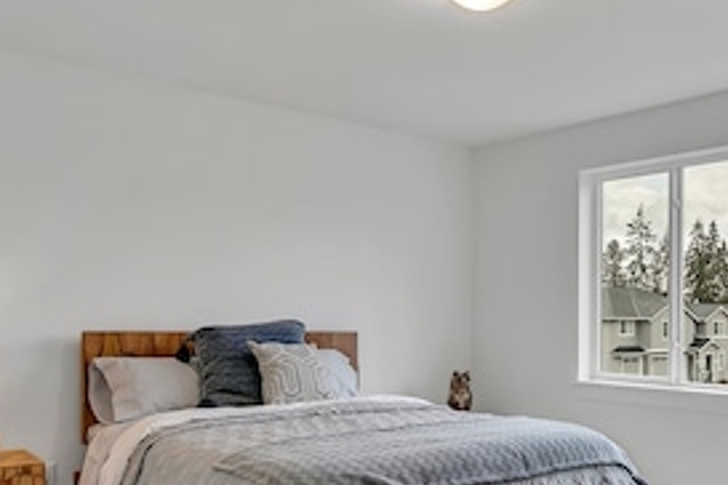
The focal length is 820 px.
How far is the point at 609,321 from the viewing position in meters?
4.82

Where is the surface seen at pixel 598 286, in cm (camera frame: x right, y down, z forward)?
(145, 26, 489)

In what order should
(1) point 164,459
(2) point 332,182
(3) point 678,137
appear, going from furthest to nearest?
(2) point 332,182 → (3) point 678,137 → (1) point 164,459

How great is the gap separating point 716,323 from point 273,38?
103 inches

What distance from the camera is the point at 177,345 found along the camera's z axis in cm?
450

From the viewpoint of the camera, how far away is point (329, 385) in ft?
13.6

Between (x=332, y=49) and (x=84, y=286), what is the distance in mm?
1696

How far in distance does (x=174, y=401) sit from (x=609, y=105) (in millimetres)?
2751

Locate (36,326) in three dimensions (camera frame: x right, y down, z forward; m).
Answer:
(-1.51, 0.43, 4.24)

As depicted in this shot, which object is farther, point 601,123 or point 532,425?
point 601,123

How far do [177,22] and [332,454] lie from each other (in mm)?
1933

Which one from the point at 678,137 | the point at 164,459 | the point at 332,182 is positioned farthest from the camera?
the point at 332,182

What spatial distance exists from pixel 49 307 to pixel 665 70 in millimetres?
3159

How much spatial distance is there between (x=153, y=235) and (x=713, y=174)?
9.81ft

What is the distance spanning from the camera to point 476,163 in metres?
5.74

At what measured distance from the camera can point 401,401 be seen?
4.11 meters

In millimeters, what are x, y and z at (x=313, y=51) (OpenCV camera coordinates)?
(-192, -840, 3981)

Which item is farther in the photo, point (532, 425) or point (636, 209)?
point (636, 209)

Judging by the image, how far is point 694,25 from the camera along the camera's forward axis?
3.27 metres

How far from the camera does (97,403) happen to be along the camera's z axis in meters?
4.22

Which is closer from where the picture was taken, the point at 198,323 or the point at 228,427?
the point at 228,427

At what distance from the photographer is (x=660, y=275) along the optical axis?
4.54 metres

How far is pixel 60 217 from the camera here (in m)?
4.35
